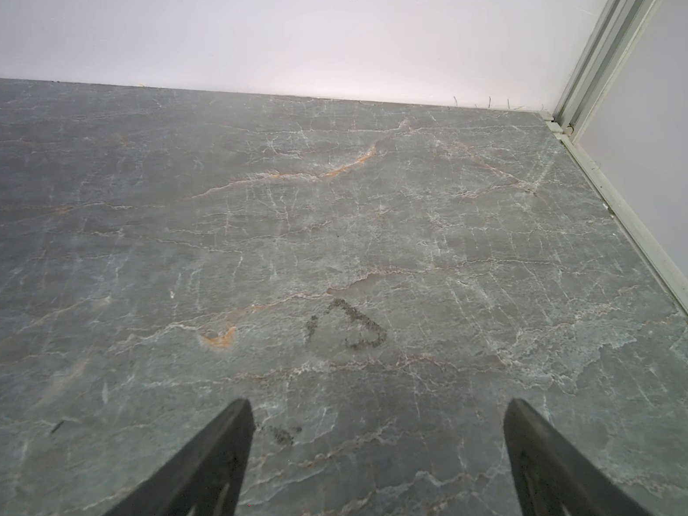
Check the photo: how much farther is the point at (477, 87) than the point at (82, 139)? -> approximately 5.6 centimetres
Quick one: depth of the point at (132, 18)? -> approximately 36.6 centimetres
Report the depth value at the point at (632, 93). -> approximately 29.0 centimetres
How far away does the point at (206, 111) sit from the point where this was shot? -> approximately 35.3 centimetres
Depth reading at the point at (228, 425)? -> approximately 8.6 centimetres
What's the 3D distance the point at (477, 87) to the point at (132, 18)? -> approximately 42.6 centimetres
What's the depth to the point at (592, 298)? -> approximately 19.2 centimetres
